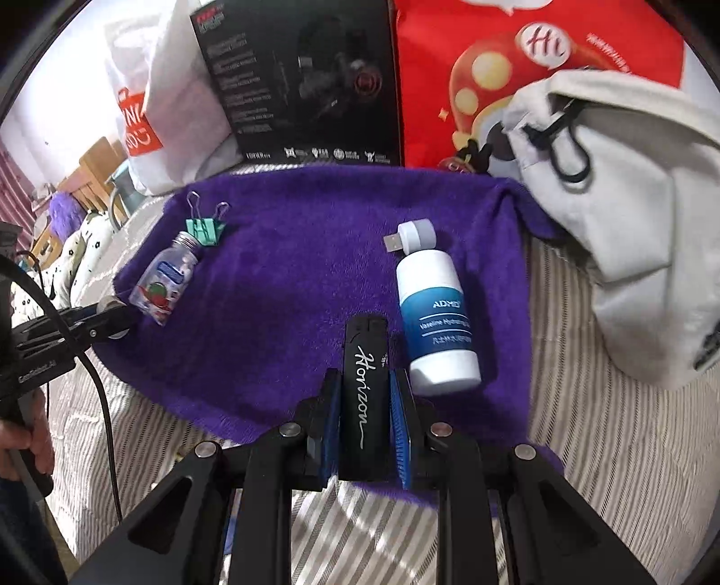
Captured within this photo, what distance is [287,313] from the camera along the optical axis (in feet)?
0.59

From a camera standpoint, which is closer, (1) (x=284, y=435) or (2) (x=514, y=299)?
(1) (x=284, y=435)

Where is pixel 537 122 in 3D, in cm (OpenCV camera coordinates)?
(9.0, -9.6, 10.0)

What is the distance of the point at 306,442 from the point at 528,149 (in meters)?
0.18

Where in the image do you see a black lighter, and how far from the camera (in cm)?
(363,396), 10.9 cm

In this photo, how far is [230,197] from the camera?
241 millimetres

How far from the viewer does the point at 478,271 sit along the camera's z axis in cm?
17.3

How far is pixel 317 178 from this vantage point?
0.698 ft

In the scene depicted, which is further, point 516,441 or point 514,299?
point 514,299

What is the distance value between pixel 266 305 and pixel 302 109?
192 millimetres

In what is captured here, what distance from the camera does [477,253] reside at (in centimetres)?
17.8

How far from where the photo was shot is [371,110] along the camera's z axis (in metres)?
0.20

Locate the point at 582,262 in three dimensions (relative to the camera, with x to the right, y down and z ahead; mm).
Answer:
(181, -36, 177)

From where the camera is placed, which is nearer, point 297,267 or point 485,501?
point 485,501

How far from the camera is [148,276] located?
17.5cm

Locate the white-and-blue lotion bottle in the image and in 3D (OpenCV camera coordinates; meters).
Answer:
(437, 314), at (0.034, 0.004, 0.130)

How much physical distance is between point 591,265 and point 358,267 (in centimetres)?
16.5

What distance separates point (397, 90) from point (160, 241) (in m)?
0.26

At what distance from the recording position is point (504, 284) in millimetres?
147
